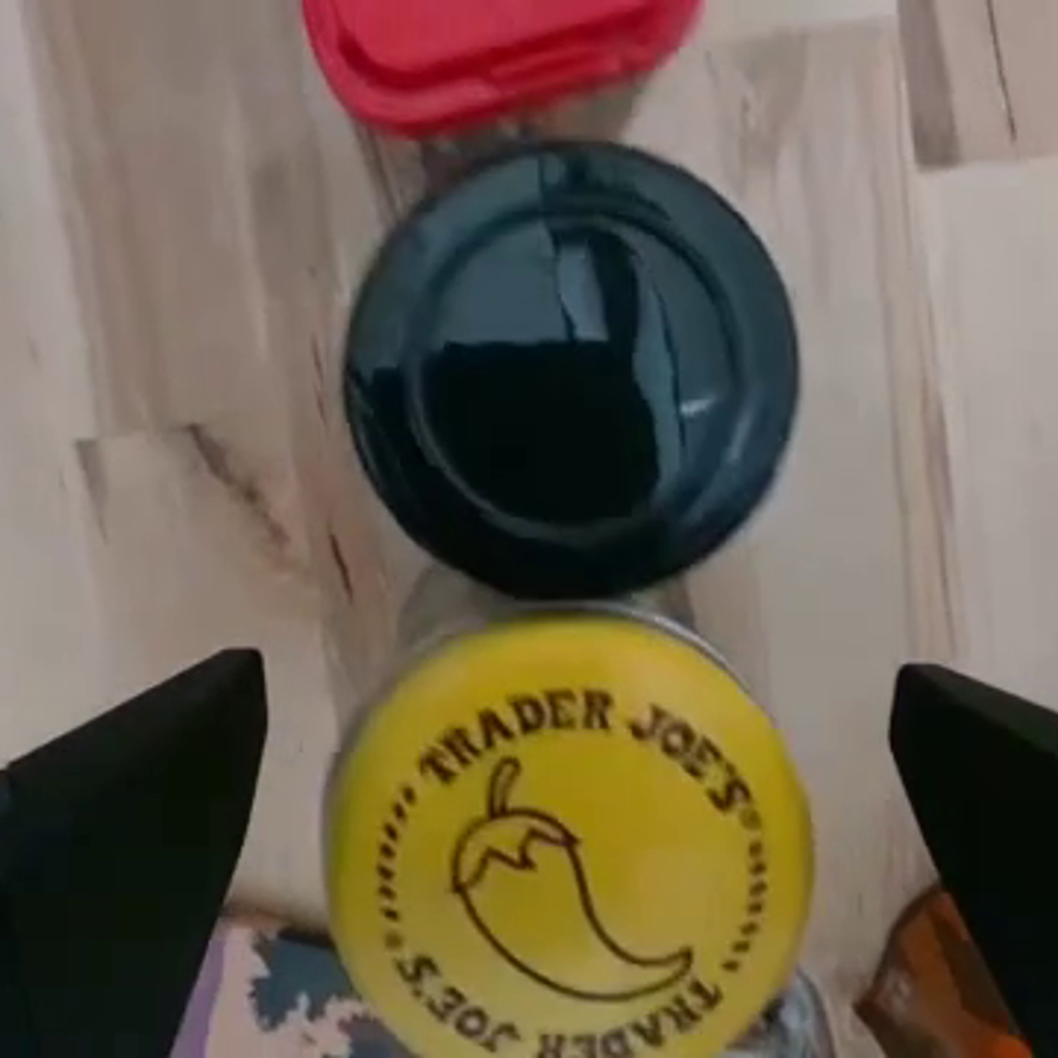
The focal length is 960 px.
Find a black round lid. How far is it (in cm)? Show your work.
Pixel: (571, 336)
Edge pixels: (571, 145), (571, 595)
Span in the image = 595 - 145 = 450 px
True span: about 4.3 cm
Depth = focal length * true span / span in the image = 960 * 4.3 / 450 = 9.2 cm
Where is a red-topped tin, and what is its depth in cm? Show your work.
Pixel: (436, 63)
Edge pixels: (321, 67), (650, 67)
Span in the image = 650 - 321 = 329 px
True span: about 4.0 cm
Depth = focal length * true span / span in the image = 960 * 4.0 / 329 = 11.7 cm
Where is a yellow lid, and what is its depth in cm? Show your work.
Pixel: (571, 818)
Edge pixels: (327, 834), (809, 834)
Span in the image = 809 - 327 = 482 px
True span: about 4.7 cm
Depth = focal length * true span / span in the image = 960 * 4.7 / 482 = 9.4 cm
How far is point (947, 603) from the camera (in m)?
0.20
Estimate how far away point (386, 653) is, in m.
0.20
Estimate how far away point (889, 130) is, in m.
0.19
